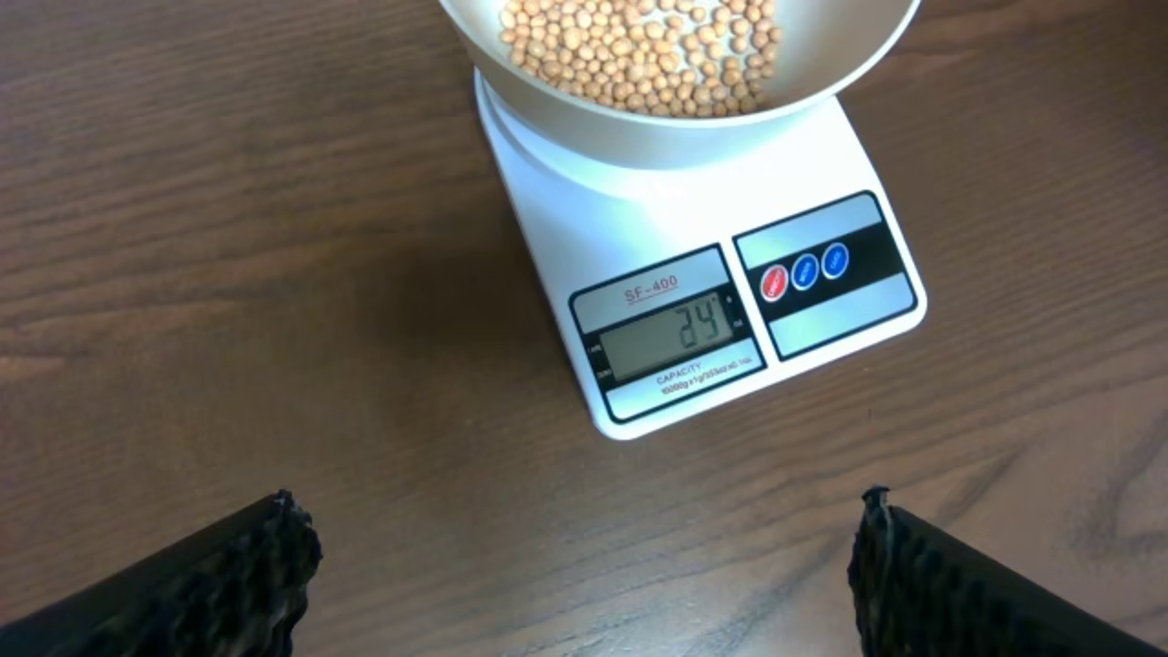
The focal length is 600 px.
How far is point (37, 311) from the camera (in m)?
0.246
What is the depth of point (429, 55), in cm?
28.3
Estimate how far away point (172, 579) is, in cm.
6.8
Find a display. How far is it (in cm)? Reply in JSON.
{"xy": [679, 331], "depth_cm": 24.0}
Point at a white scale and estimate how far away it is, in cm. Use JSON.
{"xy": [727, 271], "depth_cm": 24.4}
